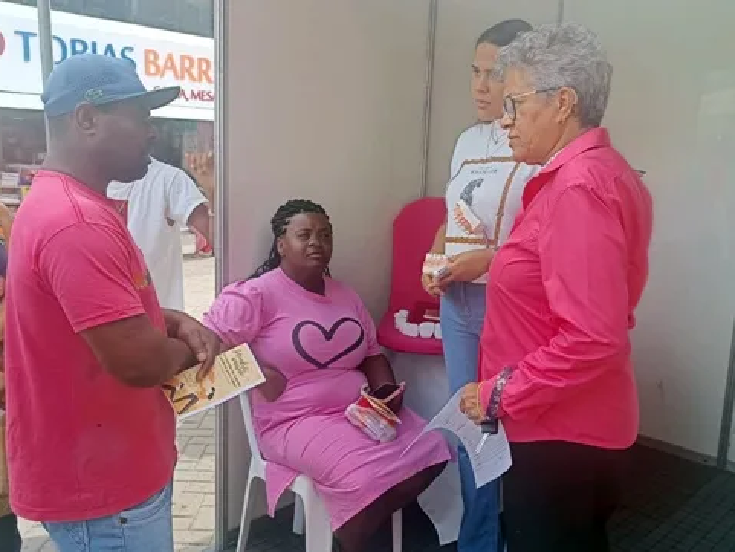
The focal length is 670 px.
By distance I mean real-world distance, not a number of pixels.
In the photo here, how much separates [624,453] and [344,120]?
182cm

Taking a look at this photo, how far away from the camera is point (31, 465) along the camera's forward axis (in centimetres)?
118

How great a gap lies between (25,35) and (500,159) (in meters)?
1.37

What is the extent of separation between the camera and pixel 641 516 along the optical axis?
2.71 m

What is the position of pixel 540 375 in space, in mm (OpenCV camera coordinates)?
(323, 186, 1244)

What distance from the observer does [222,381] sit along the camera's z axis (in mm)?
1326

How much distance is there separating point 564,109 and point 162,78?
134 cm

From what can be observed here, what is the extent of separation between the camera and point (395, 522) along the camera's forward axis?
2221 mm

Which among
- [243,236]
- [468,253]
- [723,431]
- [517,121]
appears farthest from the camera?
[723,431]

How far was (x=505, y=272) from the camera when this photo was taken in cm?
131

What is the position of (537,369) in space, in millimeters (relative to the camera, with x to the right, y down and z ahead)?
(318, 175, 1249)

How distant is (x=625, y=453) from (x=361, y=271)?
1725 millimetres

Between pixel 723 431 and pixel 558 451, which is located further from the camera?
pixel 723 431

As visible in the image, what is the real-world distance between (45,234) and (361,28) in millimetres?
1993

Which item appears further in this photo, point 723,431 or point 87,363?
point 723,431

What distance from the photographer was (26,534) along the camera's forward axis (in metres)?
2.13

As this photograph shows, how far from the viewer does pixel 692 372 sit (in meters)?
3.11

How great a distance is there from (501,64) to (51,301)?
998 mm

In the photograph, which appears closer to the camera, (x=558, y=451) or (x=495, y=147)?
(x=558, y=451)

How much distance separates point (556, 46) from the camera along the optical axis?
1312 millimetres

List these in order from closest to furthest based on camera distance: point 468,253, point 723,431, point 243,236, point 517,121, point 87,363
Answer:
point 87,363 → point 517,121 → point 468,253 → point 243,236 → point 723,431

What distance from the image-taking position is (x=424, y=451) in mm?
2138

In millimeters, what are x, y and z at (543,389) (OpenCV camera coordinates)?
(330, 212, 1249)
